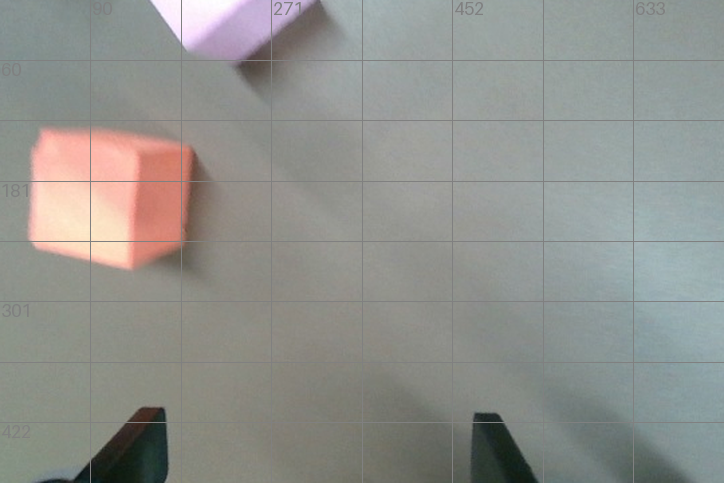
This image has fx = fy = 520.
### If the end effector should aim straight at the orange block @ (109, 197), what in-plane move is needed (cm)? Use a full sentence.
Aiming the tool tip at the orange block @ (109, 197) without moving forward requires 11.5 centimetres left and 7.6 centimetres up.

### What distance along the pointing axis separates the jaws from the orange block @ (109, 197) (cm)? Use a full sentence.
For the fingertips to be even with the orange block @ (109, 197), the arm must advance 10.8 centimetres.

